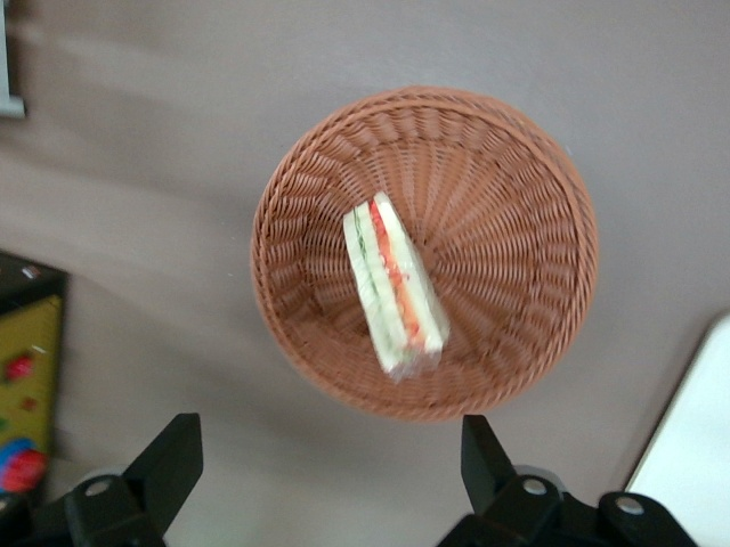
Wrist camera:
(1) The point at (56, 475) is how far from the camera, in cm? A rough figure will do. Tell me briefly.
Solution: From the viewpoint of this photo, the point at (56, 475) is 54 cm away.
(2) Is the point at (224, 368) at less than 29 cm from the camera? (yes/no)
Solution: No
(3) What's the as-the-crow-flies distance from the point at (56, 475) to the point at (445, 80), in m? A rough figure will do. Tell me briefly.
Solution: The point at (56, 475) and the point at (445, 80) are 0.63 m apart.
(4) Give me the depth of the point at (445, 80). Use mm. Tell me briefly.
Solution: From the viewpoint of this photo, the point at (445, 80) is 382 mm away.
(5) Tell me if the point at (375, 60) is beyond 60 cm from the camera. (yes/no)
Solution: No
